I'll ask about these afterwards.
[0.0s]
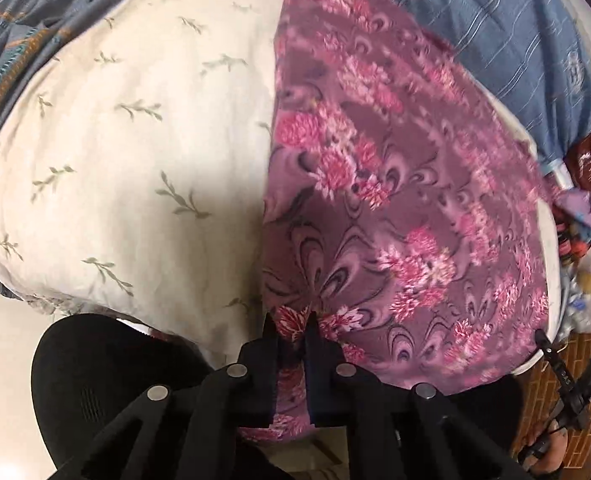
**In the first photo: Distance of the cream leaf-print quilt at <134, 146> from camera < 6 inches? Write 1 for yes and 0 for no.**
1

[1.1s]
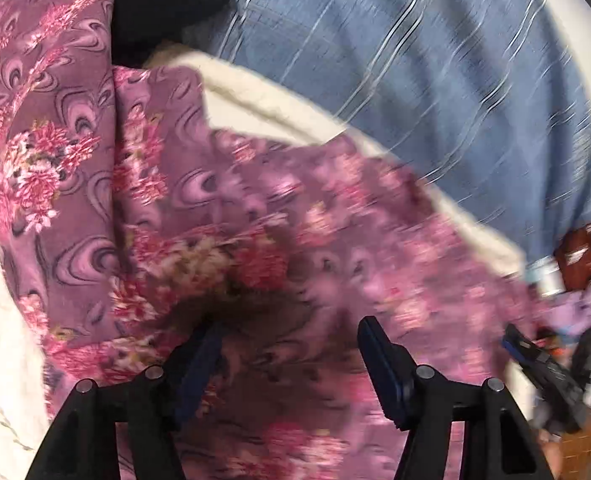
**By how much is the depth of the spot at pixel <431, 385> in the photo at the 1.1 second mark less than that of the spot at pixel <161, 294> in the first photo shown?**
0.9 inches

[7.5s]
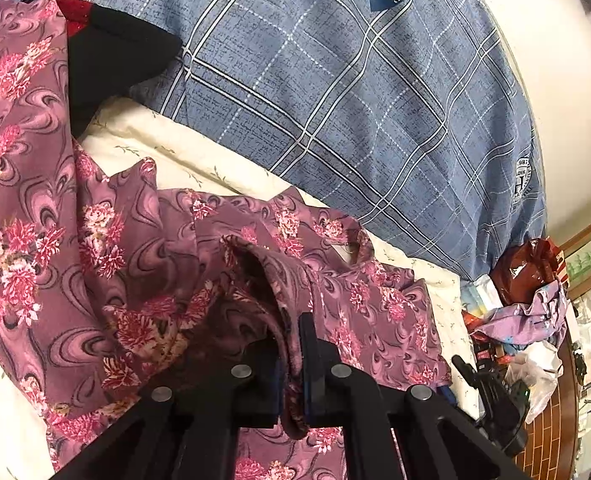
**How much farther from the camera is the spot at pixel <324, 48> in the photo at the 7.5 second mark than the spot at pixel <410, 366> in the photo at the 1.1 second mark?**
5.0 inches

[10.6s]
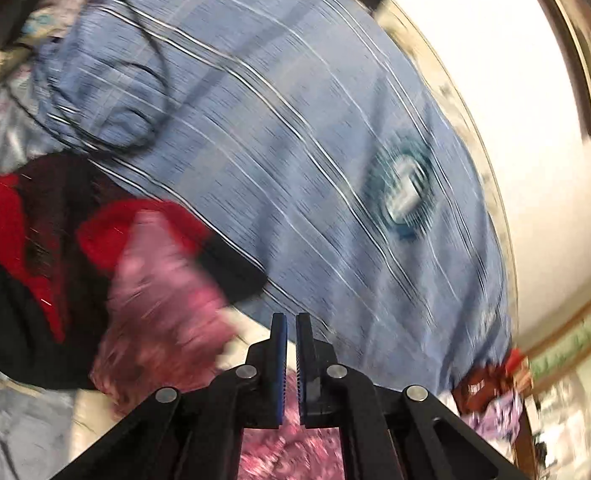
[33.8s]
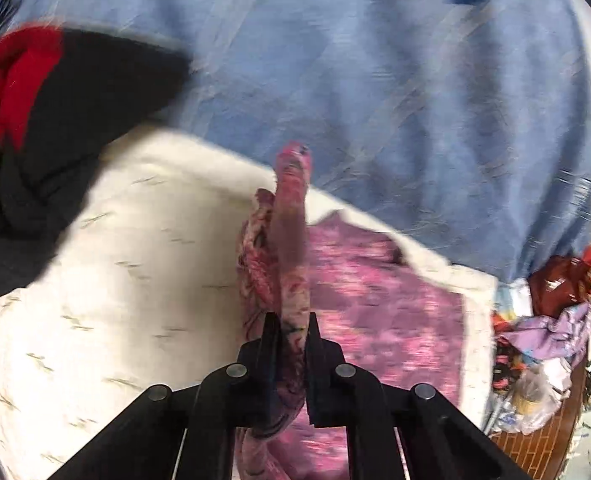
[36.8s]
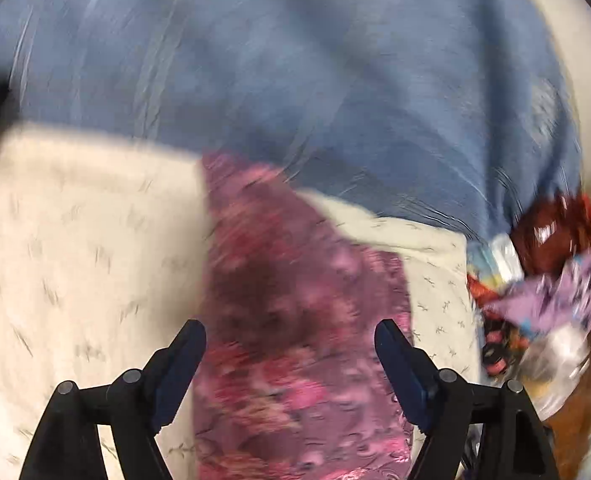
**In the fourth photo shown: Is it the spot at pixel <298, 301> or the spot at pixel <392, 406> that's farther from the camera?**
the spot at pixel <298, 301>

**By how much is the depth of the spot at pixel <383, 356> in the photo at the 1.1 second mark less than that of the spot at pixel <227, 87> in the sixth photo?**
4.5 inches

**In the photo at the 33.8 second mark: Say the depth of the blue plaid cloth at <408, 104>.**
7.2 inches

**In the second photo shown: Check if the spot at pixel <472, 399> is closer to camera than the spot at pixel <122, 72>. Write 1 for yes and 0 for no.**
1

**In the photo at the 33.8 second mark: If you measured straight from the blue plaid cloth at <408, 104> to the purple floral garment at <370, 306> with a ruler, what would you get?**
7.1 inches

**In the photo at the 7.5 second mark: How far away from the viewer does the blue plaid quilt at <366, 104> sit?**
9.8 inches

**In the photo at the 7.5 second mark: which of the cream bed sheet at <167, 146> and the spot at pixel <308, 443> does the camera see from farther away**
the cream bed sheet at <167, 146>

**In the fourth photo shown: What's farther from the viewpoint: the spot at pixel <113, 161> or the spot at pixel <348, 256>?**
the spot at pixel <348, 256>

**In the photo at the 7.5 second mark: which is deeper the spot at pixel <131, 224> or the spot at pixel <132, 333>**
the spot at pixel <131, 224>

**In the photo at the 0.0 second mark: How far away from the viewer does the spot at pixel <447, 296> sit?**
5.7 inches

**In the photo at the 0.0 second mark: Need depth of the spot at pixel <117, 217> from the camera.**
3.1 inches

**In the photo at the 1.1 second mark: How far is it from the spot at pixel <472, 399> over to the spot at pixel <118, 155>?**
7.9 inches

